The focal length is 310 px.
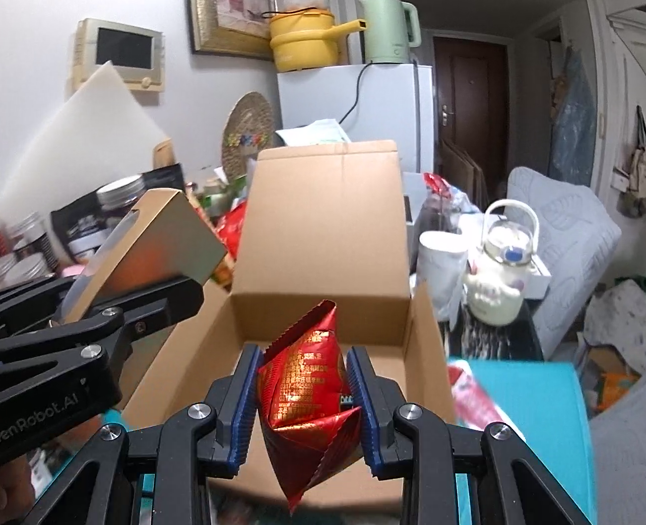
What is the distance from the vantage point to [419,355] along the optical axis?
287mm

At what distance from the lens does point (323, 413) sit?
0.087 metres

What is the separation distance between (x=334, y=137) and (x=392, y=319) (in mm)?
521

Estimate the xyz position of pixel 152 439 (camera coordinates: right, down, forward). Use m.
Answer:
(-0.046, 0.048, 0.063)

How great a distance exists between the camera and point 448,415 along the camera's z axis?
0.630 ft

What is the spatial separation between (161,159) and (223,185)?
13.08 inches

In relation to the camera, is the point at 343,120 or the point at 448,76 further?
the point at 448,76

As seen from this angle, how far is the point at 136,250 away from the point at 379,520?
0.886 feet

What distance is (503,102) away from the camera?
9.122 feet

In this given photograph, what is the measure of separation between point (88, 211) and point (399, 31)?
95.6 cm

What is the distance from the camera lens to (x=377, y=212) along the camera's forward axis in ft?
1.329

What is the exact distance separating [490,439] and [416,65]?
38.61 inches

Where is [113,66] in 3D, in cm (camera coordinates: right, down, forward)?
(-38.0, -37.1, 38.1)

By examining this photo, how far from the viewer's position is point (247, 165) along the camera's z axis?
59.7 centimetres

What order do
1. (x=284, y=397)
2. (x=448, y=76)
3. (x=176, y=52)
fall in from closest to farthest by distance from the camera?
1. (x=284, y=397)
2. (x=176, y=52)
3. (x=448, y=76)

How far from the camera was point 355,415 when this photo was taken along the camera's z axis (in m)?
0.084

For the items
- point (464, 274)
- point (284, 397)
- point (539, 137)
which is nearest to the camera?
point (284, 397)

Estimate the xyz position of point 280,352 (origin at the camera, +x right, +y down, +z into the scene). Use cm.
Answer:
(-1.5, 3.2, 10.5)

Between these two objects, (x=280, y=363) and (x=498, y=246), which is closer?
(x=280, y=363)

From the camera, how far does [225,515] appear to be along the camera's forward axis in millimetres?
189

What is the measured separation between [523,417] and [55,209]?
729mm

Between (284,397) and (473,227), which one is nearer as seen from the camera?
(284,397)

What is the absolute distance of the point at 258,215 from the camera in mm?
431
